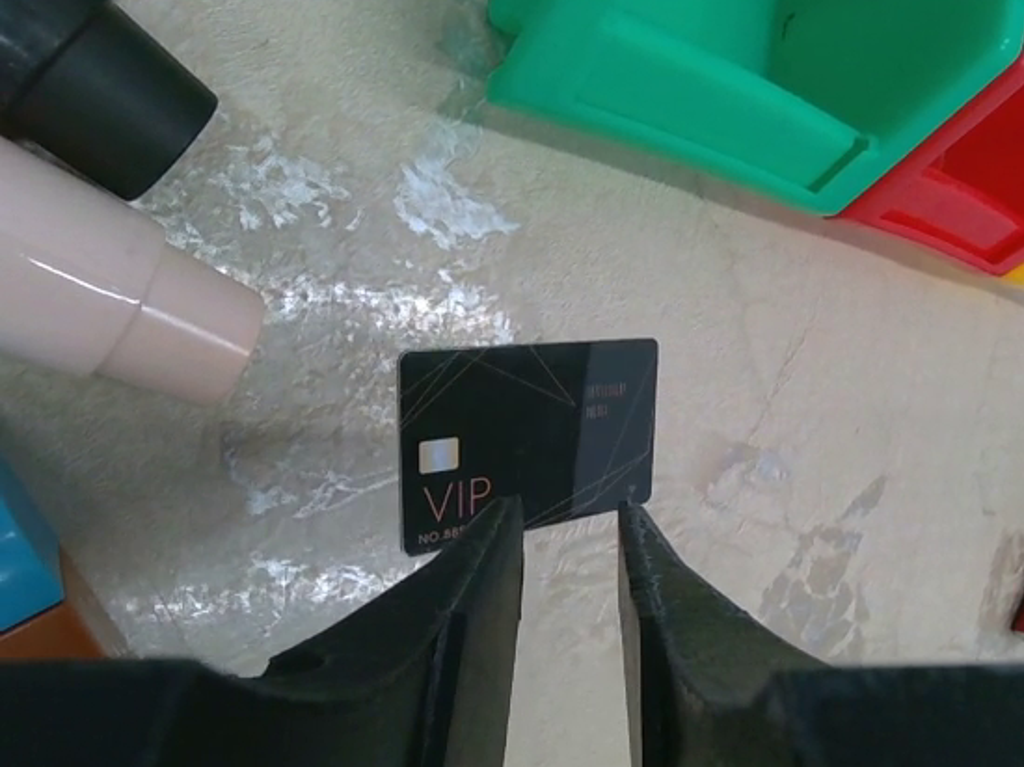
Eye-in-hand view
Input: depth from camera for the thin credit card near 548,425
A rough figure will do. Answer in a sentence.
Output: Seen from the camera, the thin credit card near 548,425 lies at a depth of 21cm.
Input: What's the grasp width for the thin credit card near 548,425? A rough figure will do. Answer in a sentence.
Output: The real width of the thin credit card near 548,425 is roughly 5cm.
